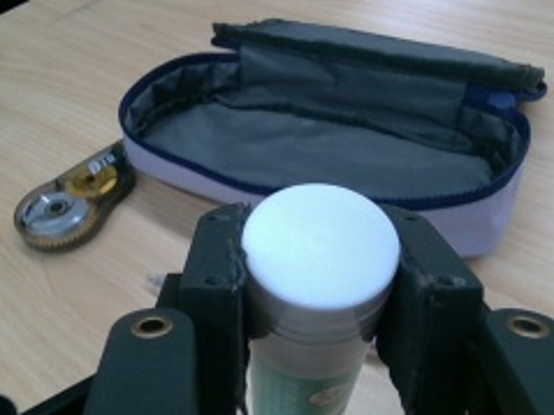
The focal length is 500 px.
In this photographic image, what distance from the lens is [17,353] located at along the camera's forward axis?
23.4 cm

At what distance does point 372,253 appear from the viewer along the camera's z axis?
0.085 metres

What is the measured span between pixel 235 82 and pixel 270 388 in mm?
280

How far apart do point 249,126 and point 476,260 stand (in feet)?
0.530

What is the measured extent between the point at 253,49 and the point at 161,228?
0.453 feet

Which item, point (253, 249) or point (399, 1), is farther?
point (399, 1)

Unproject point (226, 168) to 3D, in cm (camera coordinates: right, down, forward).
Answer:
(-3.0, -2.3, 29.0)

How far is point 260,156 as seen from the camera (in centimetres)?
30.6

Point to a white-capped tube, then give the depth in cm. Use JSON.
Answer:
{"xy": [311, 332], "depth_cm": 8.3}

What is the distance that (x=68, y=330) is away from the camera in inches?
9.47

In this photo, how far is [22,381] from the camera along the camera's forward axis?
224 mm

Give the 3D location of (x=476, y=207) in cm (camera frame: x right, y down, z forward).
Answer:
(8.6, 0.0, 21.9)

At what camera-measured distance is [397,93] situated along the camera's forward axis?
0.299 m

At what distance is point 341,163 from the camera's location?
297 mm

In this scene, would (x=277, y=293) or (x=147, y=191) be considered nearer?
(x=277, y=293)

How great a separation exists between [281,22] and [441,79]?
17.1cm

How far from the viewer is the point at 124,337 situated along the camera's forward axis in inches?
2.65

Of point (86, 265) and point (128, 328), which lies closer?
point (128, 328)
